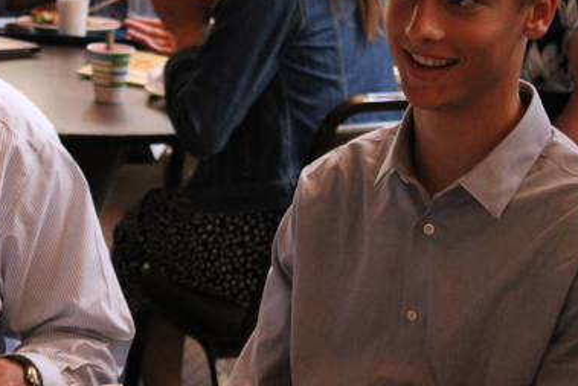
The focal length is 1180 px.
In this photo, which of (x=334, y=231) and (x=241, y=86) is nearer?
(x=334, y=231)

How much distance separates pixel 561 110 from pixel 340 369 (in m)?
1.65

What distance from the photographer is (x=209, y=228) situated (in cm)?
275

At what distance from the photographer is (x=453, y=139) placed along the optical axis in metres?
1.67

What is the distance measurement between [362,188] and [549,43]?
1.49 meters

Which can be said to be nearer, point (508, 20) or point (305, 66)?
point (508, 20)

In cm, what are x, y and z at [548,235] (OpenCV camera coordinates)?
(33, 5, 153)

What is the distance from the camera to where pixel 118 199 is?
5.28 m

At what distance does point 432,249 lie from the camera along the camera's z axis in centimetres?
159

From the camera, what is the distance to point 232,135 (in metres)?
2.79

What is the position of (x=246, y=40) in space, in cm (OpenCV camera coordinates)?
(-10, -34, 264)

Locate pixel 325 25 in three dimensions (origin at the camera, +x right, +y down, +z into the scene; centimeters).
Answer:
(8, -39, 274)

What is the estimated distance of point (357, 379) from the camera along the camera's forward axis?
160cm

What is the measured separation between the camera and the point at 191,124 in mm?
2651

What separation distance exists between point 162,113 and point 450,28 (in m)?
1.39

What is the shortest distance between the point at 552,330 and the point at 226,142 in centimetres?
135

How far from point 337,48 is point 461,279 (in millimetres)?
1301

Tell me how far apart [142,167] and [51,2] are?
186cm

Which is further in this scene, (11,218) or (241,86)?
(241,86)

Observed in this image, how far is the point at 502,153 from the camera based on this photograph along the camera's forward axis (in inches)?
62.3

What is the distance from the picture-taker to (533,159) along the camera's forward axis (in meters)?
1.59
